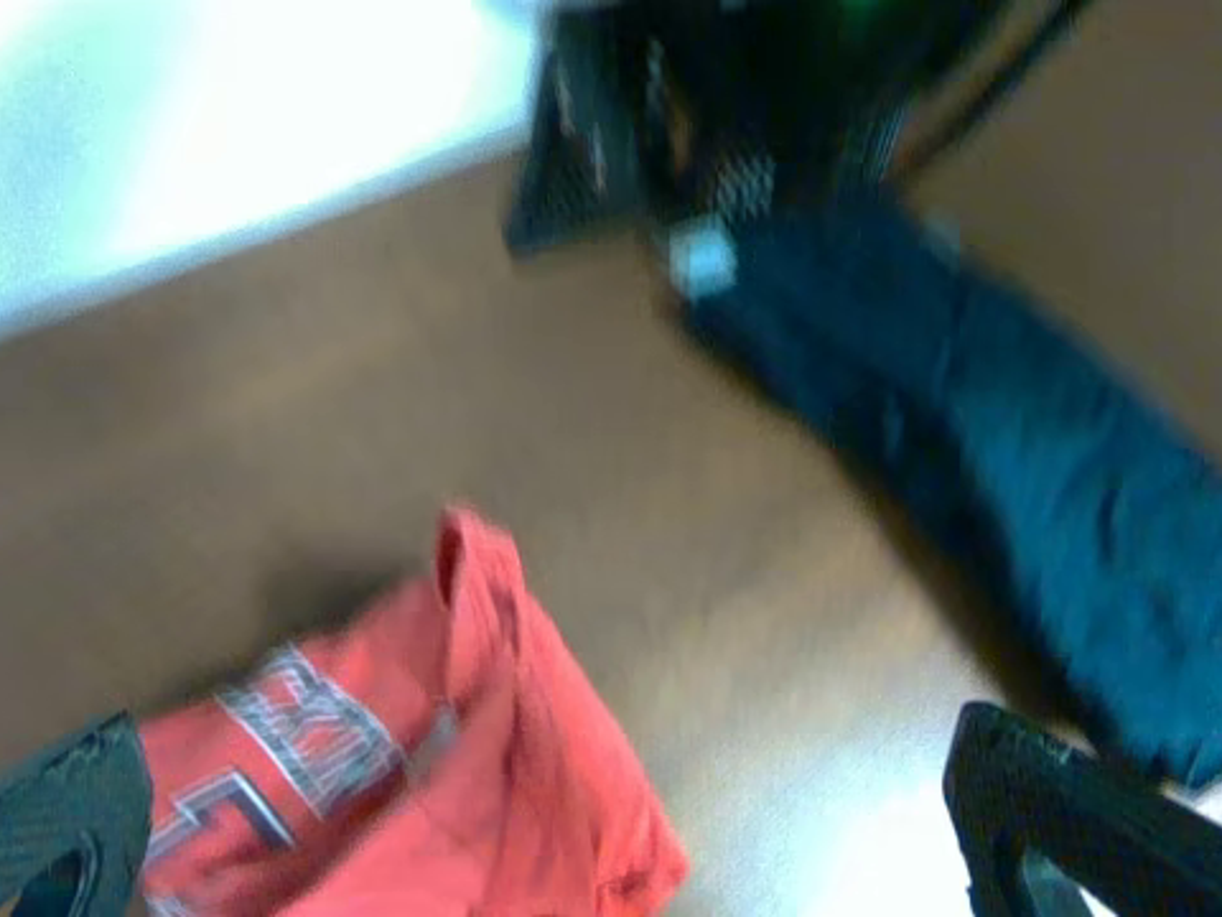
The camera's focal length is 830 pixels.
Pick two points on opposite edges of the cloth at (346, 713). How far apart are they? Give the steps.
Physical size ≈ 21.4 cm
Edges: (169, 713), (609, 713)
Size in the image = 609 - 169 = 440 px
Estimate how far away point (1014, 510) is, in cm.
52.6
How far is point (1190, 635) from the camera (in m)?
0.530
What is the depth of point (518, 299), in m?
0.627
